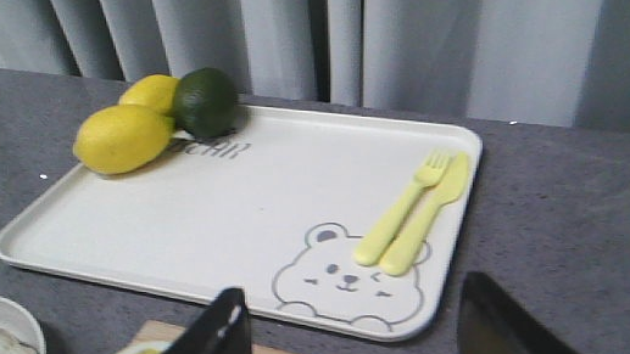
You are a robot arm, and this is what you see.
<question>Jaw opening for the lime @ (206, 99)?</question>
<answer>roughly 6.4 centimeters</answer>
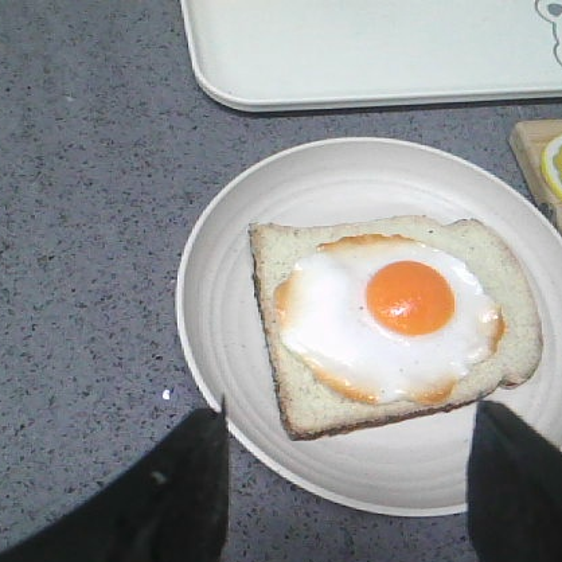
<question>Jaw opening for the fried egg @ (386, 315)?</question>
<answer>roughly 9.0 centimeters</answer>
